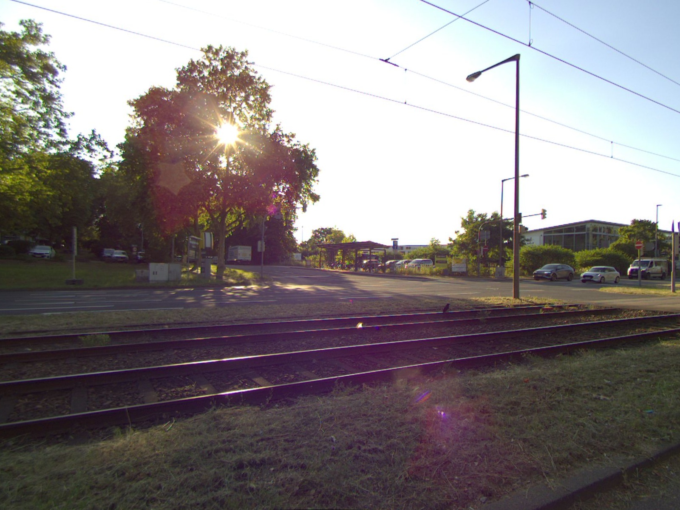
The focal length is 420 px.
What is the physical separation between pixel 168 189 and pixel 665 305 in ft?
89.8

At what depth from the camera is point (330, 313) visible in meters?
11.6

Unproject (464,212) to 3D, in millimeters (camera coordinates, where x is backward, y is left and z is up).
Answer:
(-49496, -14475, 4732)

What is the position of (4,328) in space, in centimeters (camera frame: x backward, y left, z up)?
(-783, 651, -137)

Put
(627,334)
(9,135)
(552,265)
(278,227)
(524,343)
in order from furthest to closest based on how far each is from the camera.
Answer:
(278,227), (552,265), (9,135), (627,334), (524,343)

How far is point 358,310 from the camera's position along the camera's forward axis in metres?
12.2

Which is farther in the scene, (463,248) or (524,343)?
(463,248)

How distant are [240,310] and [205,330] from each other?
1.92 meters

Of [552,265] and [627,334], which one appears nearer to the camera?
[627,334]

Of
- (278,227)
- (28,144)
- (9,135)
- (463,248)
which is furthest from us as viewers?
(278,227)

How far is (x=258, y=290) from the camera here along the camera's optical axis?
69.0ft

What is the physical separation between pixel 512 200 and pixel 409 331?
1107 cm

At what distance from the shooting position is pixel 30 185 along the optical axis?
2819cm

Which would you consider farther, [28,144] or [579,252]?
[579,252]

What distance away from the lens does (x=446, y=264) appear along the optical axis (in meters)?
44.9

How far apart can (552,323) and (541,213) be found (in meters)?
30.6

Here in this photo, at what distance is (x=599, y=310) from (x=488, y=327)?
654 centimetres

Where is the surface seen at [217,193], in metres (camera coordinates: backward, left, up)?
(-37.36, 11.07, 5.37)

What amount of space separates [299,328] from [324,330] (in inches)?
25.8

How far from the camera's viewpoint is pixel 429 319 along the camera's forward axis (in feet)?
34.8

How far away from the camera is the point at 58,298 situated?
609 inches

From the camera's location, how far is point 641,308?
47.5 feet

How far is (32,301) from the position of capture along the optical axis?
13.9 meters
